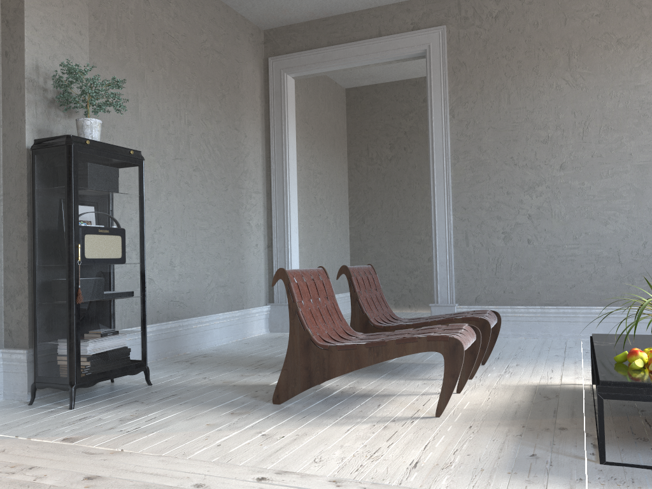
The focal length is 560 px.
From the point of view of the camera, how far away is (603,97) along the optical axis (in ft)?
16.1

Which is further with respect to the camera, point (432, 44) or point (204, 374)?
point (432, 44)

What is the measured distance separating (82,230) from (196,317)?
1.93 m

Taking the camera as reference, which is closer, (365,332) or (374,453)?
(374,453)

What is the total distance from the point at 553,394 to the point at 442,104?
3.22 meters

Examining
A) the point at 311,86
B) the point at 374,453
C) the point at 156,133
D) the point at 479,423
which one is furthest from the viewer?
the point at 311,86

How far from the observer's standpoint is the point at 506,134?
5.20m

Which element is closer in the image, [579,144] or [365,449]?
[365,449]

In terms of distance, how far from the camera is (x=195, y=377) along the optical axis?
3.73 meters

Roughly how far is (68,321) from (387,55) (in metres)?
3.96

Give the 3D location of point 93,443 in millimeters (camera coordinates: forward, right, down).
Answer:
(2383, -1086, 841)

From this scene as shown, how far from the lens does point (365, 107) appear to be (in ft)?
27.0

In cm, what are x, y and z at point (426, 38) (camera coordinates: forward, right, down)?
(547, 74, -200)

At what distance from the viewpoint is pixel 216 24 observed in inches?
212

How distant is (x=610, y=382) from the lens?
6.54 ft

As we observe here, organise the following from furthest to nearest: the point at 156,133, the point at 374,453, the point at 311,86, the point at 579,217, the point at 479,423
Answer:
the point at 311,86
the point at 579,217
the point at 156,133
the point at 479,423
the point at 374,453

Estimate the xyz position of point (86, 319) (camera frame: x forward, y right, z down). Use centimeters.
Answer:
(308, -144, 41)

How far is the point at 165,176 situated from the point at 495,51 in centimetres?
318

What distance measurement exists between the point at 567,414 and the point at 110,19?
157 inches

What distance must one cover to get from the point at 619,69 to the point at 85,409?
479 cm

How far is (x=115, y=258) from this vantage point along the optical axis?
10.8 feet

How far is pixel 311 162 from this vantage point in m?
7.22

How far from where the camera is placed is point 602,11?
4.91 metres
